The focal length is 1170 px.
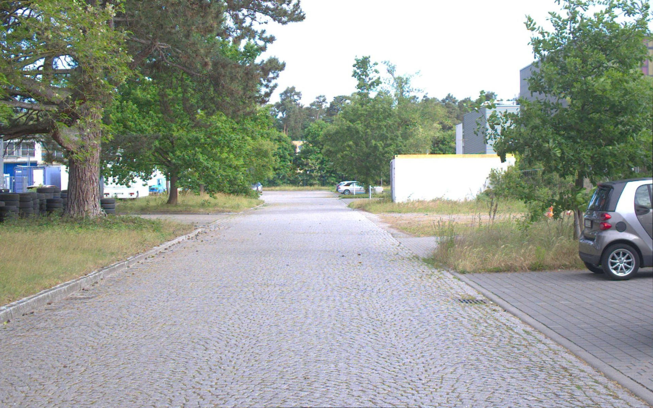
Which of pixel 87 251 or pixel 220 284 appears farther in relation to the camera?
pixel 87 251

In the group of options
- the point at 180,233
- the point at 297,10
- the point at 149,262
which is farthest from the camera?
the point at 297,10

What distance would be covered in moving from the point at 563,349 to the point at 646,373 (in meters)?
1.59

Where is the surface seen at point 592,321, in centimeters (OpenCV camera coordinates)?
(312, 140, 1352)

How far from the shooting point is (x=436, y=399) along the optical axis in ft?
27.4

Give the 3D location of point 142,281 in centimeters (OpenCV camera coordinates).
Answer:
(-295, 131, 1891)

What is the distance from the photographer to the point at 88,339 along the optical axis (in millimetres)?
11805

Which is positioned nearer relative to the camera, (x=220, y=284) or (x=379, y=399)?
(x=379, y=399)

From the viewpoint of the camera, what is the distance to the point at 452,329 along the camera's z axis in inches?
494

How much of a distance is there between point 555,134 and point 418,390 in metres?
13.0

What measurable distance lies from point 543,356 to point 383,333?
189cm

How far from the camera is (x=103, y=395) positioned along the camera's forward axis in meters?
8.54

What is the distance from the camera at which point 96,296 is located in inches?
671

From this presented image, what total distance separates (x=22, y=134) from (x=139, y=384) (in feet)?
87.8

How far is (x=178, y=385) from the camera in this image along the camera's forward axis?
29.2 feet

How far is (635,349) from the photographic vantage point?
11.4 m

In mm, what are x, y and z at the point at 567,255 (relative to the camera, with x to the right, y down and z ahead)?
(4250, 959, 20390)

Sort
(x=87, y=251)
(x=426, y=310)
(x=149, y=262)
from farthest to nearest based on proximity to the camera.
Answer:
(x=149, y=262) > (x=87, y=251) > (x=426, y=310)

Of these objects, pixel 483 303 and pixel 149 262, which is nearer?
pixel 483 303

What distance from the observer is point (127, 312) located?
46.7 feet

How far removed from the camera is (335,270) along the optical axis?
67.2ft

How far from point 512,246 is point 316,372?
1255 centimetres

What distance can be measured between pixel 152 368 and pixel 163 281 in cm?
932
